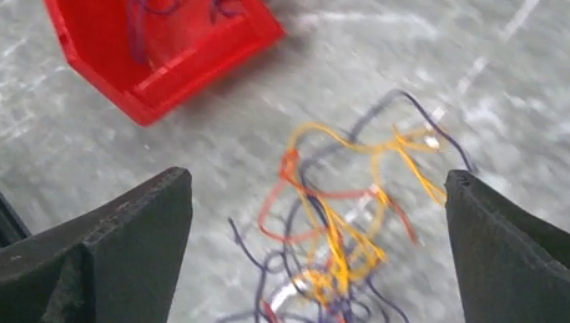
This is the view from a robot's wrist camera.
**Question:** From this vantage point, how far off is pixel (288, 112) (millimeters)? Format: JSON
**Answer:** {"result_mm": 369}

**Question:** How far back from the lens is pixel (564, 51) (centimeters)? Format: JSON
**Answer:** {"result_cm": 30.2}

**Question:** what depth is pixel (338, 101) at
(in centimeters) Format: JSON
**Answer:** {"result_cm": 35.5}

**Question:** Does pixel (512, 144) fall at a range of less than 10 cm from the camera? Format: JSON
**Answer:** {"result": false}

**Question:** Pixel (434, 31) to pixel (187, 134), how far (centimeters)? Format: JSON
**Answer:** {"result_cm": 18.8}

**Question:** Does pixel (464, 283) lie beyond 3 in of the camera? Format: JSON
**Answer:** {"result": true}

